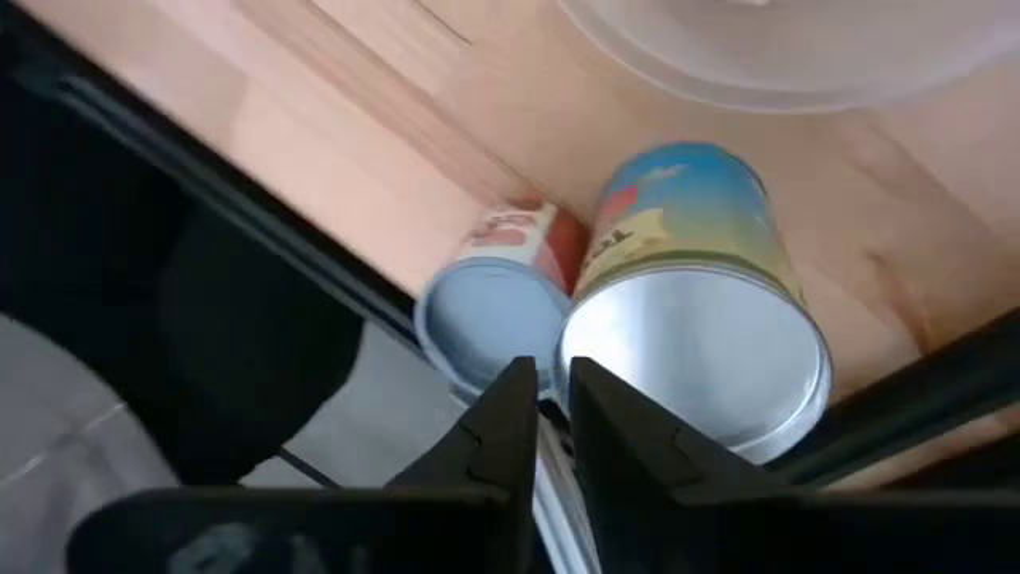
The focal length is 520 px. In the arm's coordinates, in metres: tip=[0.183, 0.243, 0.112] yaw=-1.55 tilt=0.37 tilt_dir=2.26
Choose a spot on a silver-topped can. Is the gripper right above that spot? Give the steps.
Silver-topped can: at (689, 319)
Where the gripper would land: (575, 322)
Offset right in the picture ~ 0.025 m
Offset up in the picture ~ 0.005 m
Picture right, in the arm's axes = (cos(yaw), sin(yaw)) = (cos(-1.55), sin(-1.55)) = (0.021, -1.000)
Picture up, in the arm's axes = (-sin(yaw), cos(yaw)) = (1.000, 0.021)
Move = offset right * picture right + offset up * picture up = 0.025 * (0.021, -1.000) + 0.005 * (1.000, 0.021) = (0.006, -0.025) m
Goal = tip + move = (0.183, 0.243) + (0.006, -0.025) = (0.189, 0.218) m
Length of the move = sqrt(0.006**2 + (-0.025)**2) = 0.026 m
Lined up (within 0.02 m)? 0.026 >= 0.02, so no
